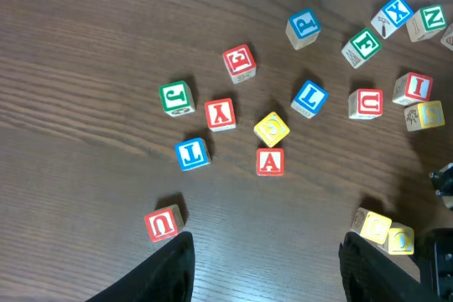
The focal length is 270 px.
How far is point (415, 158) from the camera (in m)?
0.35
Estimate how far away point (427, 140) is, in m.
0.35
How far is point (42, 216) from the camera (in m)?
0.32
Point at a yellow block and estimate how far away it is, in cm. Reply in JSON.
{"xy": [272, 130], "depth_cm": 30.6}
